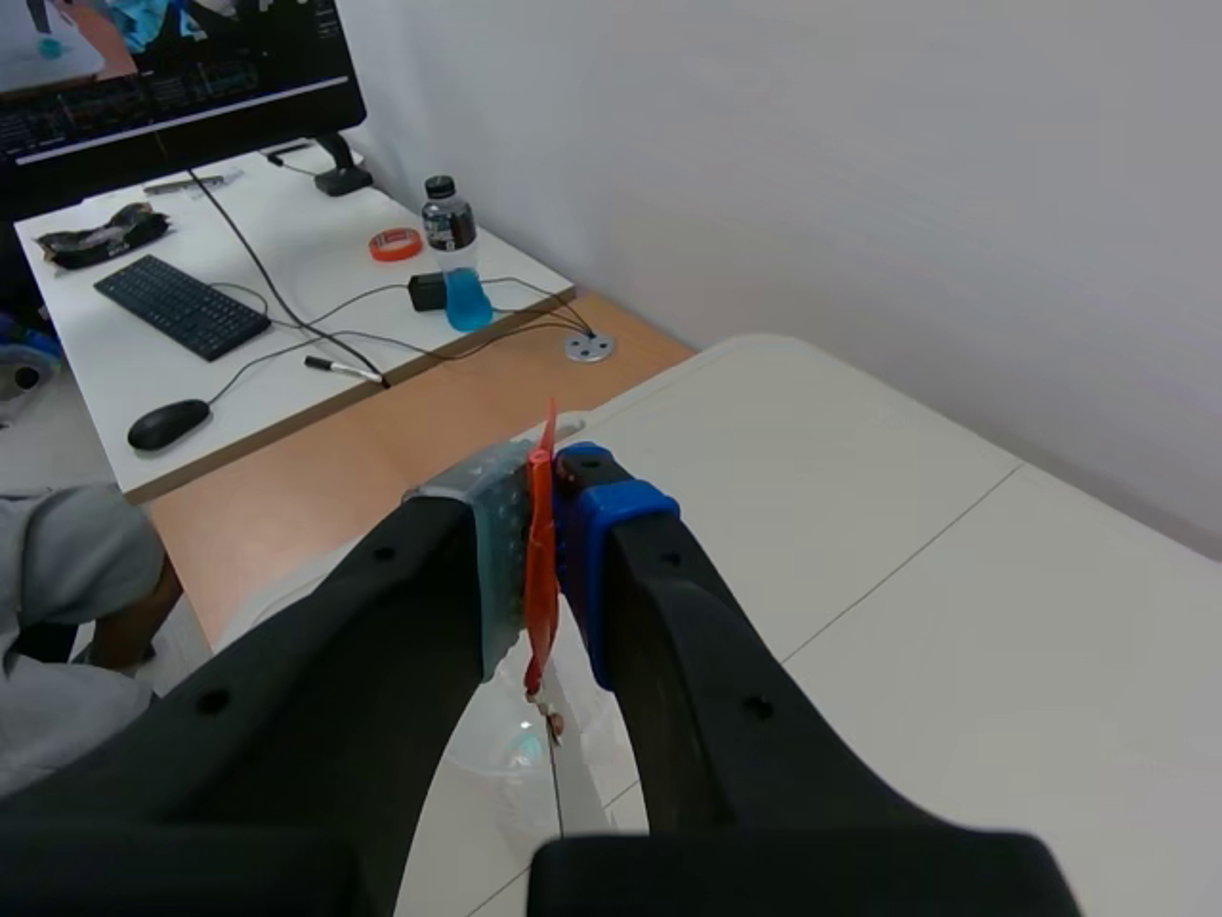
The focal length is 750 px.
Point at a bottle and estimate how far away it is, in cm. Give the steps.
Position in the image: (447, 214)
Opposite edges: (439, 177), (472, 328)
Apparent span = sqrt((472 - 439)^2 + (328 - 177)^2) = 155 px
Real span: about 22.7 cm
Depth = focal length * real span / apparent span = 750 * 22.7 / 155 = 109.8 cm
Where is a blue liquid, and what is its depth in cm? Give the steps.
Position in the image: (468, 310)
Opposite edges: (468, 270), (468, 331)
Apparent span = 331 - 270 = 61 px
Real span: about 9.1 cm
Depth = focal length * real span / apparent span = 750 * 9.1 / 61 = 111.9 cm
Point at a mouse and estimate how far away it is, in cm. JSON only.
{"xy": [172, 421], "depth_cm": 99.3}
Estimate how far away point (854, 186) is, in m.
0.711
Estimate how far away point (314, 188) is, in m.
1.590
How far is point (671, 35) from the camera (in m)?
0.803
